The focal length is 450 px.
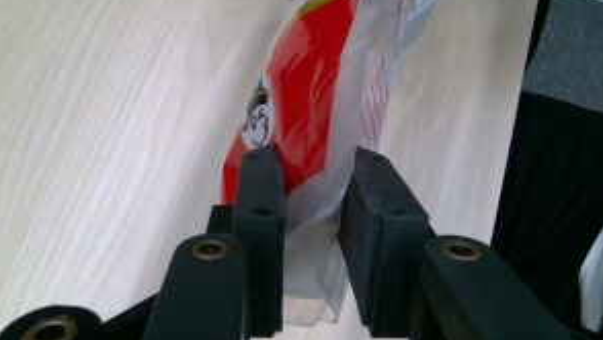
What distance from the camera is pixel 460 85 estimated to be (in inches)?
14.56

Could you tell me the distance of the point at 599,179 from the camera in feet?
1.367

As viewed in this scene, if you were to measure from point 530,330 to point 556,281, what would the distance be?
37.6cm

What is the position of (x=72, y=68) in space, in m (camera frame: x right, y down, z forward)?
(-0.189, -0.084, 0.360)

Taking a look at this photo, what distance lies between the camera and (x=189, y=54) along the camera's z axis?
37.0cm

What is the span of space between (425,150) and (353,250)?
26.6 cm

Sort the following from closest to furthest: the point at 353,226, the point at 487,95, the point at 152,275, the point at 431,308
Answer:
the point at 431,308 → the point at 353,226 → the point at 152,275 → the point at 487,95

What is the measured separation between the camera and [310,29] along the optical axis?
111 millimetres

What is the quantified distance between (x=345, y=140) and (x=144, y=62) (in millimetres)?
310

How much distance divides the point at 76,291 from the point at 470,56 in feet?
1.169

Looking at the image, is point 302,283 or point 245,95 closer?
point 302,283

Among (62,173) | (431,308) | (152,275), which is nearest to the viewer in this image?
(431,308)

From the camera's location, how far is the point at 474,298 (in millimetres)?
65

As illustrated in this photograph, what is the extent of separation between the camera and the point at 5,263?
0.989 ft

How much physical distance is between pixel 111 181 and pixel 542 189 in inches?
14.76

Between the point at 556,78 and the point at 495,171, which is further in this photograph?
the point at 556,78

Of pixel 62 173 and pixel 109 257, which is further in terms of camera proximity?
pixel 62 173

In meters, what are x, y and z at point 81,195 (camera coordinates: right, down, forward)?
(-0.164, 0.019, 0.322)

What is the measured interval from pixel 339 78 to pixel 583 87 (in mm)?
1186

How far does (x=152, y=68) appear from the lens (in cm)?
36.3

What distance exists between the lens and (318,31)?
0.107 m

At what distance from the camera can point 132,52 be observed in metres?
0.368

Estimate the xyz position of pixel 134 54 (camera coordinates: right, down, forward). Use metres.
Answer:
(-0.140, -0.097, 0.367)
